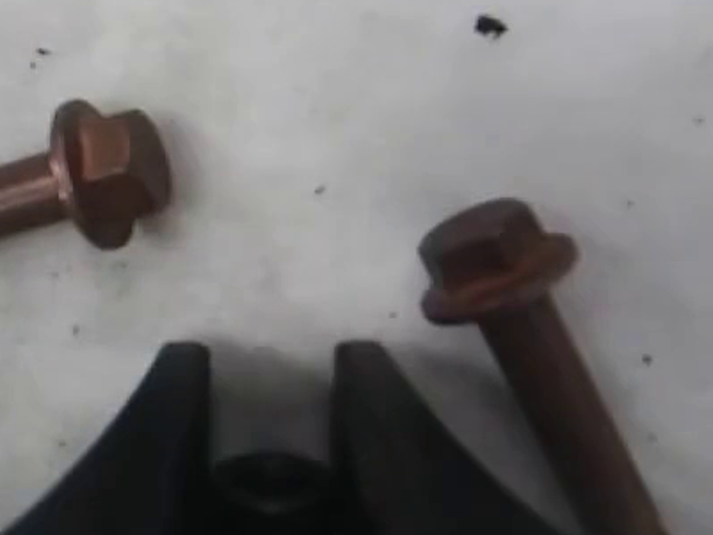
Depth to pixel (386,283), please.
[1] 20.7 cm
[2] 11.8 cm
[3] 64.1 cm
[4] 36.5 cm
2

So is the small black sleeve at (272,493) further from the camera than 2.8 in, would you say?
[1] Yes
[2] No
1

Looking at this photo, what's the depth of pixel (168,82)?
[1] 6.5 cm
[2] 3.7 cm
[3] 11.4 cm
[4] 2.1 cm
3

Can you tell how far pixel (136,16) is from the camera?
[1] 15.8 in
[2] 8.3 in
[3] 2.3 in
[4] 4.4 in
4

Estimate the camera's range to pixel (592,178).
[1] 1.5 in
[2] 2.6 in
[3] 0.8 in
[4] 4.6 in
4

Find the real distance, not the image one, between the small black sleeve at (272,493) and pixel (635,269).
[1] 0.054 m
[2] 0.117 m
1

